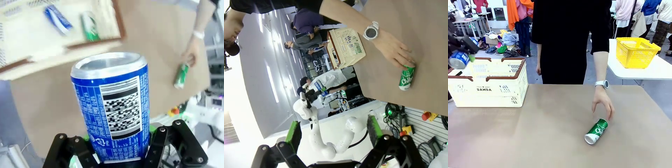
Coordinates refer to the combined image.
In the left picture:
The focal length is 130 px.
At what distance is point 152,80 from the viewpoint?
575mm

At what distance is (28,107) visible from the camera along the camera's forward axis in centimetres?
39.8

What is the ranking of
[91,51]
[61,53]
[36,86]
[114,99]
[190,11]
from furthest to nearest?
[190,11], [36,86], [91,51], [61,53], [114,99]

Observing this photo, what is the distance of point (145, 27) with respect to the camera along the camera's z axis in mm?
545

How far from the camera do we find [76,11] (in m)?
0.429

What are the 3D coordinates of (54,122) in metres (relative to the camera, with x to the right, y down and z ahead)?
(-0.219, 0.136, 0.436)

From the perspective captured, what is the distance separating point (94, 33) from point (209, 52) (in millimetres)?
2975

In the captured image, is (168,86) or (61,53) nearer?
(61,53)

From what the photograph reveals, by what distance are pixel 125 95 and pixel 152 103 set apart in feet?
1.779

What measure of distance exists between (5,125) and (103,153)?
62.95 inches

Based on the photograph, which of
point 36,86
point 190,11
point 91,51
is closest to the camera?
point 91,51

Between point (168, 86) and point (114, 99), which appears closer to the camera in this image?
point (114, 99)

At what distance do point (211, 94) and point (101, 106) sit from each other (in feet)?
9.926

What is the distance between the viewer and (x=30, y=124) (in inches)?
15.80

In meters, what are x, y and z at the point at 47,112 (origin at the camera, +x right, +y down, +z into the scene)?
(-0.241, 0.100, 0.426)

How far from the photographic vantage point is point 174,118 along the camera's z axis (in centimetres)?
83.1

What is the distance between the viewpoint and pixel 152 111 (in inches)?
23.16

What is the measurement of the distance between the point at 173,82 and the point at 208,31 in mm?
3143

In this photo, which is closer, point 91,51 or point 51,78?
point 91,51

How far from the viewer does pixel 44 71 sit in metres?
0.410

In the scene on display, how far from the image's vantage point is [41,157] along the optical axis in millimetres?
412

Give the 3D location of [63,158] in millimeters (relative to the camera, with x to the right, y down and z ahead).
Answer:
(-41, 62, 91)

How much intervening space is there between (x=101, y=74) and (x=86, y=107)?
0.092ft
